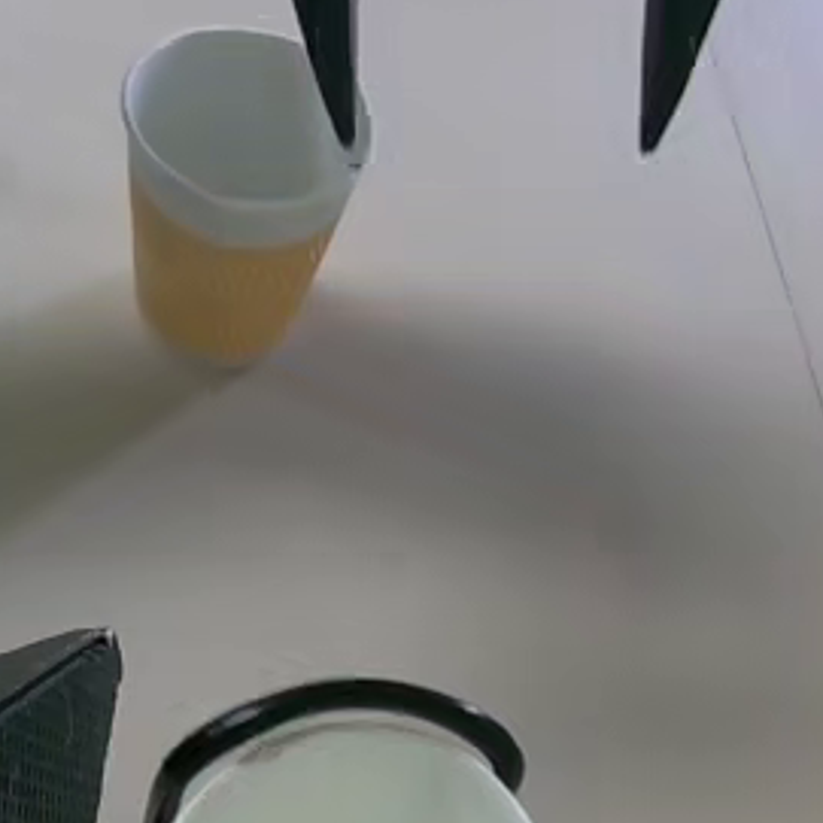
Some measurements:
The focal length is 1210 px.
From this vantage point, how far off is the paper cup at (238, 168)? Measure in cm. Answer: 36.1 centimeters.
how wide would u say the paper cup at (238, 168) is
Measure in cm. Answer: 6.0 centimeters.
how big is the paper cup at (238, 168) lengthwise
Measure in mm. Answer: 101 millimeters.
